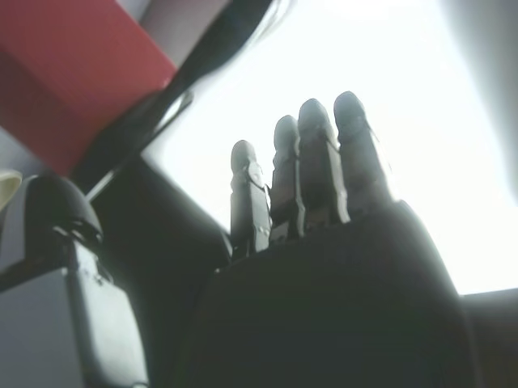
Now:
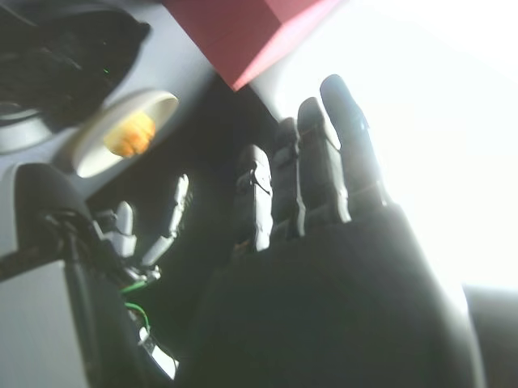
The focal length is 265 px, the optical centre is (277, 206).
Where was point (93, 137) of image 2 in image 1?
out of view
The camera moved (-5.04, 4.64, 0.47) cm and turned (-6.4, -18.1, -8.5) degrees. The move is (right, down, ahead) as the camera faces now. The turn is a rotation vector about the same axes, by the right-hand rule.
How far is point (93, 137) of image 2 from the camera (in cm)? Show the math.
Same point in image 1: out of view, so can't triangulate
Estimated depth ~ 34.8 cm
